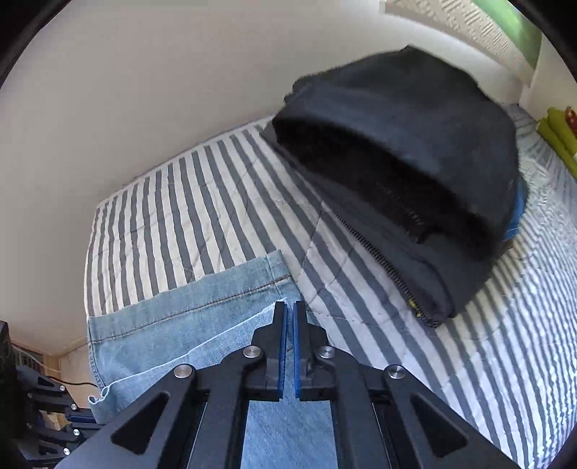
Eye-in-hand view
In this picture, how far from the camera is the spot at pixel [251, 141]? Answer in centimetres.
It's 28.2 cm away.
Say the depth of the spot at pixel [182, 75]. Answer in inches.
The camera is 8.2 in from the spot at pixel [182, 75].
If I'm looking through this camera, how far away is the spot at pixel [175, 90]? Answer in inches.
Around 8.7 in.
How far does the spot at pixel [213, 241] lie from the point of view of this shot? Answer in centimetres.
It's roughly 20.6 cm from the lens.
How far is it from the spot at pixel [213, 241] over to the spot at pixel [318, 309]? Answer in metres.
Somewhere around 0.116 m.
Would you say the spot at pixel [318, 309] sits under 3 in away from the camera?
No.
